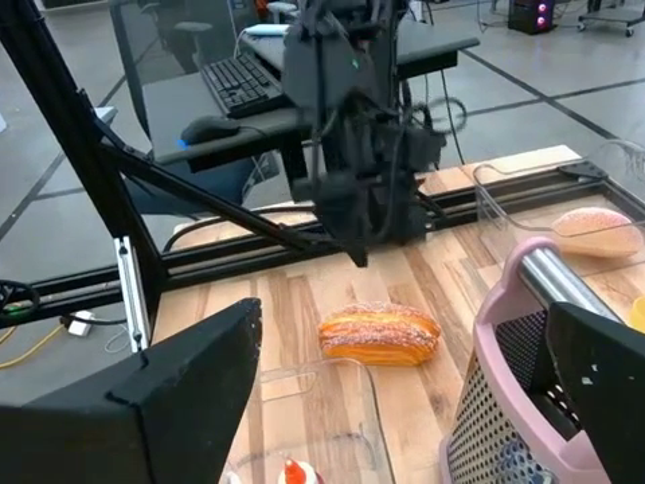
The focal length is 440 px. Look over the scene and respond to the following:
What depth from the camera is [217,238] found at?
2.476ft

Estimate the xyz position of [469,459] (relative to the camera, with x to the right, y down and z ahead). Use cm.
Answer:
(11.2, 16.5, 31.8)

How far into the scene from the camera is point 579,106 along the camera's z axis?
9.734 feet

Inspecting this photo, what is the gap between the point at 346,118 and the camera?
14.61 inches

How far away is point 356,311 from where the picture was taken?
20.37 inches

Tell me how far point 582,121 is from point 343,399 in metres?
3.021

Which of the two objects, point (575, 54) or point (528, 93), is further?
point (575, 54)

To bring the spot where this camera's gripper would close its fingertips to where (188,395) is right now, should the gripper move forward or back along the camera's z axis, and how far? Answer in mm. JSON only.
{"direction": "back", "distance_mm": 34}

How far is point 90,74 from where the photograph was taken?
386.6cm

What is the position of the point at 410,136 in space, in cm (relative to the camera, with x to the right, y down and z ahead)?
(8.3, -9.8, 39.9)

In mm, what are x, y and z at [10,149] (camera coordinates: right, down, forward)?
(-2550, -756, 3828)

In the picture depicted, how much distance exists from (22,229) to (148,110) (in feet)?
6.695

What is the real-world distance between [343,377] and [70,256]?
235.1 centimetres

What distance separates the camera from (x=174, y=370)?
71mm

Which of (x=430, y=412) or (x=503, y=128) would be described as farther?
(x=503, y=128)

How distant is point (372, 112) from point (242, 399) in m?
0.334

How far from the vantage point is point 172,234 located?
82.4cm

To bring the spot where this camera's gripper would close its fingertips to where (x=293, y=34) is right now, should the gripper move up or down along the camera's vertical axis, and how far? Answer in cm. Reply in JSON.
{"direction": "up", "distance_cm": 18.9}

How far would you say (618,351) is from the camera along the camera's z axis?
0.075 metres

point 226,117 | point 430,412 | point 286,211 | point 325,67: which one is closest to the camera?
point 325,67

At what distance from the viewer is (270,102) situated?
40.73 inches

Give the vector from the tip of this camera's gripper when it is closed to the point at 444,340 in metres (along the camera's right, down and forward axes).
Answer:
(0.127, 0.101, 0.408)

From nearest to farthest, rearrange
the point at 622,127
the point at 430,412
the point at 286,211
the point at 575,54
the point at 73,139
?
the point at 430,412 → the point at 73,139 → the point at 286,211 → the point at 622,127 → the point at 575,54

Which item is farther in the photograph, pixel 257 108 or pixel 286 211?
pixel 257 108

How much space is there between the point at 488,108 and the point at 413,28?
2.211 meters

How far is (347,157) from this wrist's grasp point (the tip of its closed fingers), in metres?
0.288

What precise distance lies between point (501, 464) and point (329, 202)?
0.248 meters
